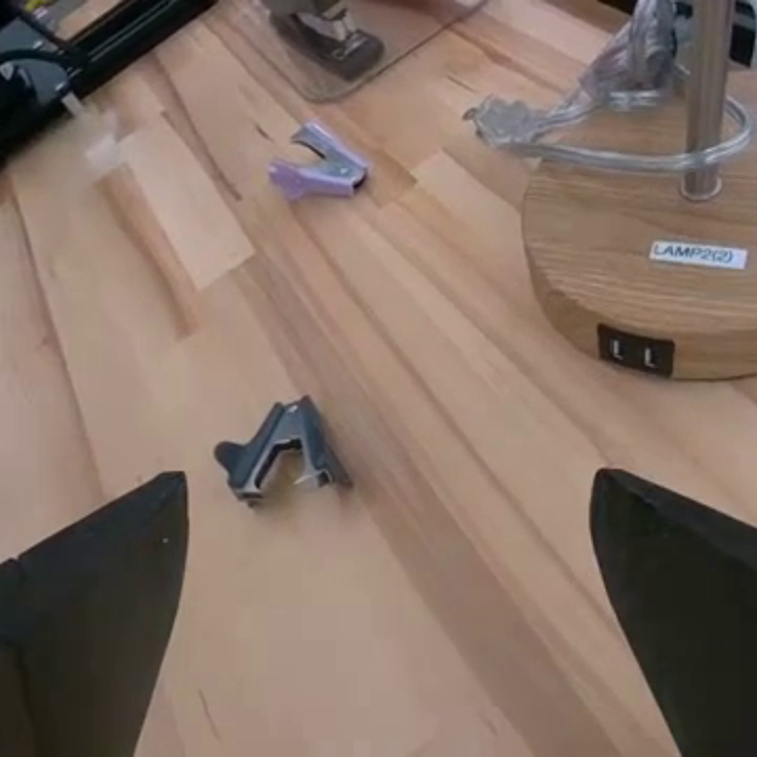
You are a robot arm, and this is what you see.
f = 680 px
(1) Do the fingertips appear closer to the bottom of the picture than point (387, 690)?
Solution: no
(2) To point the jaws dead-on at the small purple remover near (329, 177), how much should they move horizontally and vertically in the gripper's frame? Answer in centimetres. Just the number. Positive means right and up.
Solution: (-1.2, 2.8)
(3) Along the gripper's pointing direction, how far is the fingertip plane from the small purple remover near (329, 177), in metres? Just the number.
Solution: 0.315
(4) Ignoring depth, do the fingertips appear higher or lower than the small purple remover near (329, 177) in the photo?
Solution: lower
